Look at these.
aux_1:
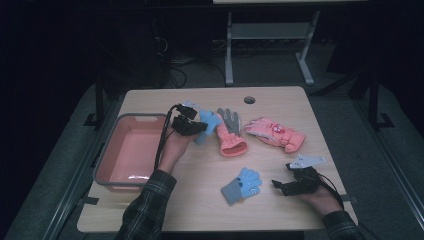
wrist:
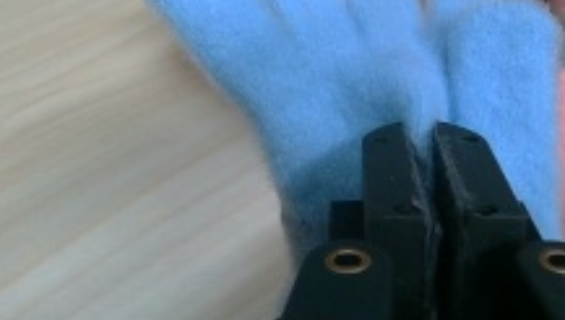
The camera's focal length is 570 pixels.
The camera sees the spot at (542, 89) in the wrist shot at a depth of 12.9 cm.
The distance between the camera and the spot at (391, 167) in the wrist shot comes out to 9.2 cm.
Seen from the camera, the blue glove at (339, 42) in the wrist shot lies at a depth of 14.5 cm.
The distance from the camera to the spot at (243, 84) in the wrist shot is 12.9 cm.
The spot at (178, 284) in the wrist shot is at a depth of 19.4 cm.
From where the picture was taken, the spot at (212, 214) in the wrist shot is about 20.4 cm away.
